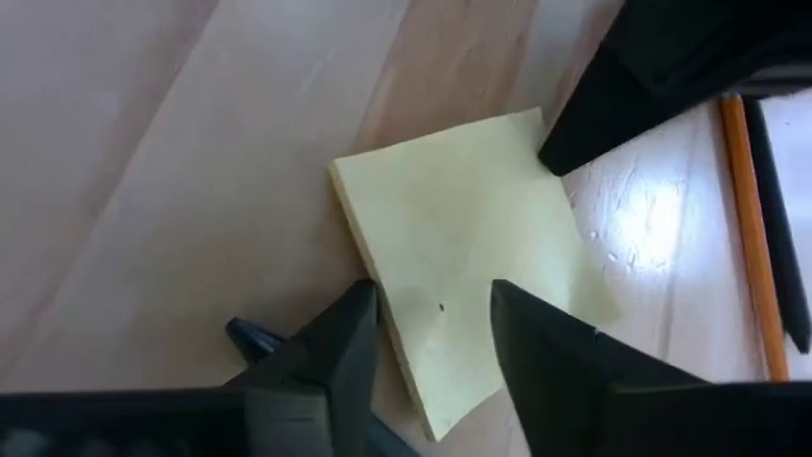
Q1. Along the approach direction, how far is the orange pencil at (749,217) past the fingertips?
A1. Roughly 0.084 meters ahead of the tips.

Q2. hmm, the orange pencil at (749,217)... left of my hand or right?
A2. That's right.

